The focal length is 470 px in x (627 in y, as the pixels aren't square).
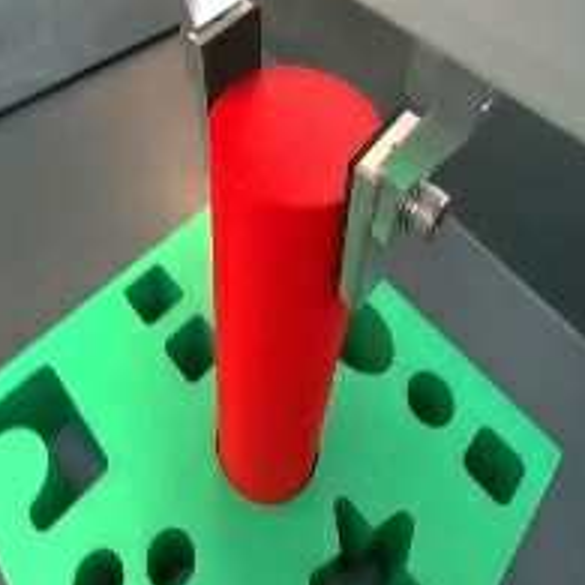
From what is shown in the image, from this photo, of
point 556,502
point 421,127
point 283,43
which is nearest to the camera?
point 421,127

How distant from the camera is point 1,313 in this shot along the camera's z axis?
0.307 metres

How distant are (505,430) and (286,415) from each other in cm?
14.0

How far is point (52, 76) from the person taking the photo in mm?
423

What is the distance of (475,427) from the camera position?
0.249m

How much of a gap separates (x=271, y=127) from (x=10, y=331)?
25.5cm

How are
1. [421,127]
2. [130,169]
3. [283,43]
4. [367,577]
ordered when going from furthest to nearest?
1. [283,43]
2. [130,169]
3. [367,577]
4. [421,127]

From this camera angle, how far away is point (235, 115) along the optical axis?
0.132 metres

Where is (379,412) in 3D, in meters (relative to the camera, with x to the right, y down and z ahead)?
(0.045, 0.047, 0.247)

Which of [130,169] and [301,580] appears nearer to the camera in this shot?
[301,580]

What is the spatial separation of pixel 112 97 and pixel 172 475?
1.020 feet

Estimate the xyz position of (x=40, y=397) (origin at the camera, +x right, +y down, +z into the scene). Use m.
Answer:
(-0.139, 0.043, 0.248)

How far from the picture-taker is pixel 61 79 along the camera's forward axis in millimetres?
428

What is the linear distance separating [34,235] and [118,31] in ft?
0.652

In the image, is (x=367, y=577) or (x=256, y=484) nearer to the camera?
(x=256, y=484)

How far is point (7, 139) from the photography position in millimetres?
388

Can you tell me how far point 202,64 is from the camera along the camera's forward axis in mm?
132

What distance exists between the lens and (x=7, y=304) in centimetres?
31.1

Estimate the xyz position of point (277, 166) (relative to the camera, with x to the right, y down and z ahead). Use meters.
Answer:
(-0.004, -0.025, 0.123)

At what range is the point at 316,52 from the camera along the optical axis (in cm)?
45.5

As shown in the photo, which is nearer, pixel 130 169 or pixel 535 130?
pixel 535 130

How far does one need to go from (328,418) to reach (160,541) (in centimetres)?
9.3

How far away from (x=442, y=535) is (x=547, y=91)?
0.613 feet
